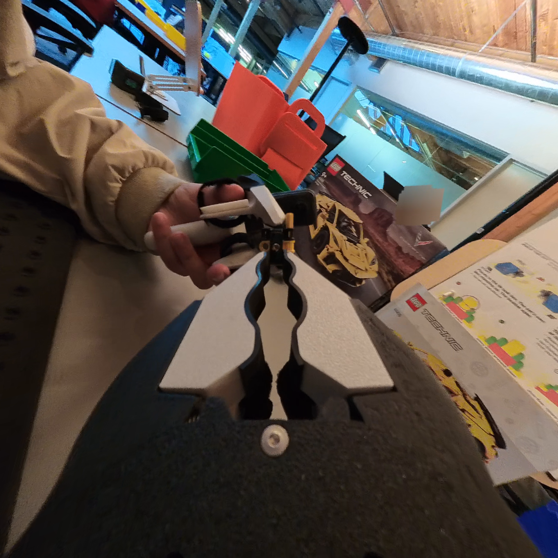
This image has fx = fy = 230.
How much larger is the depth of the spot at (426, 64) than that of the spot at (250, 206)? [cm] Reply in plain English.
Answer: Looks like 311 cm.
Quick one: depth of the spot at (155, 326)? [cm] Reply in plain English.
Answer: Looks like 26 cm.
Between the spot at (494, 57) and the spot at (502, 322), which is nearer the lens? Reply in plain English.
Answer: That would be the spot at (502, 322).
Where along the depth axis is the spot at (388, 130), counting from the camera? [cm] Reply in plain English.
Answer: It's roughly 470 cm from the lens.
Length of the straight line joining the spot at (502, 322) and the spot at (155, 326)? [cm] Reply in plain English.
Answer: Looks like 52 cm.
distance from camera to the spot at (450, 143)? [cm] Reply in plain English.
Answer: I'd say 388 cm.
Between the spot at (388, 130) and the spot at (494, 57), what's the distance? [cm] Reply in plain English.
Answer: Around 207 cm.
